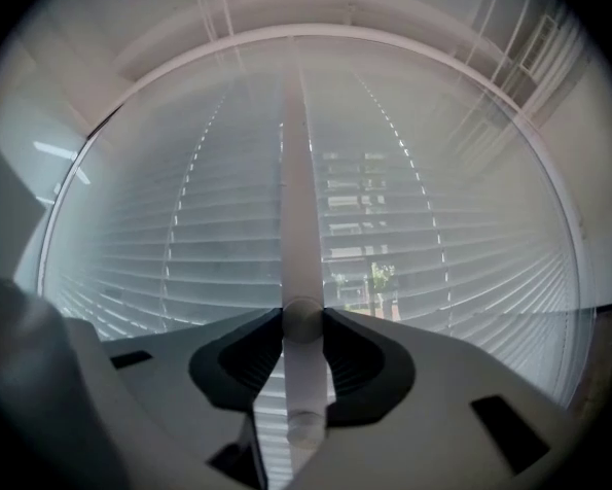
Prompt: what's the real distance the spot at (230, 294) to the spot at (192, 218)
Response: approx. 11.1 centimeters

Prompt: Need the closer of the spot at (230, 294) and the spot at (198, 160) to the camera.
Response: the spot at (230, 294)

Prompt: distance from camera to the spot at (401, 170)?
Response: approx. 18.6 centimeters

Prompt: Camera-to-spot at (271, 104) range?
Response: approx. 22.5 centimeters

